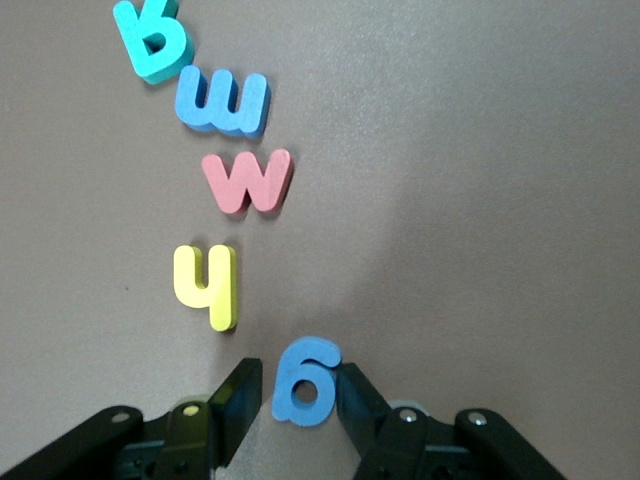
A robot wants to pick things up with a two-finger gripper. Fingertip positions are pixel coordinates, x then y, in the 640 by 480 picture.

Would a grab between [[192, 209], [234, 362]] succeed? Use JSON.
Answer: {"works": true}

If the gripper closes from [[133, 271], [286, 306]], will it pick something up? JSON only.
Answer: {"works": true}

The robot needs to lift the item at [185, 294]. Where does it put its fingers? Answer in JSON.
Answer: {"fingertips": [[156, 286], [262, 285]]}

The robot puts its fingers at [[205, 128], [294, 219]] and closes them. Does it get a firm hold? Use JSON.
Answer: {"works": false, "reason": "blocked"}

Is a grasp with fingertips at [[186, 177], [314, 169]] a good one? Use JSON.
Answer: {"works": true}

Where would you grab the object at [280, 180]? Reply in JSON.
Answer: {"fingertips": [[190, 197], [315, 175]]}

